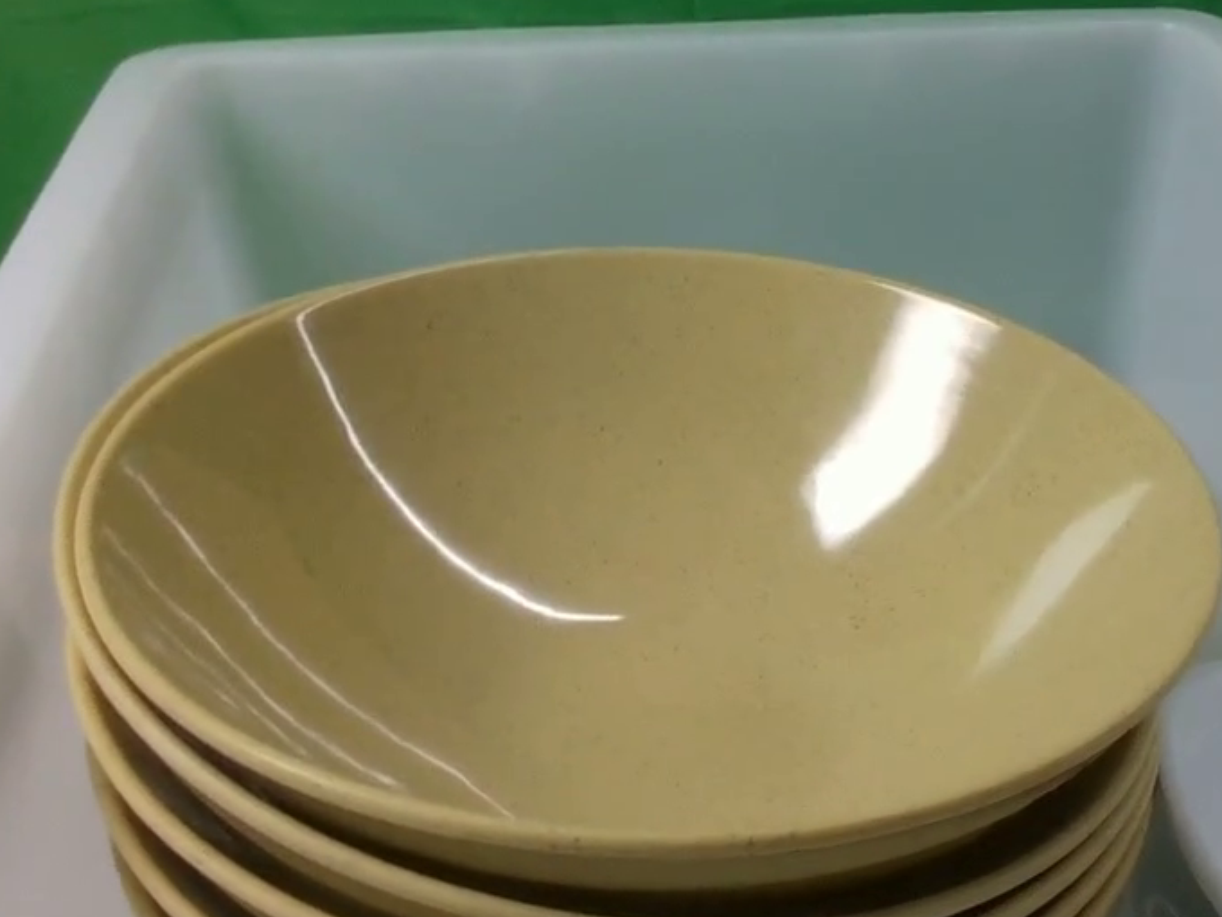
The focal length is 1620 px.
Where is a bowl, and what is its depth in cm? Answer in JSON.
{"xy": [655, 561], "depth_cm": 40.7}
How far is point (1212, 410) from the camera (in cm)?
57.0
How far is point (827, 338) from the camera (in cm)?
41.4
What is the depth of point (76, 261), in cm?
40.1
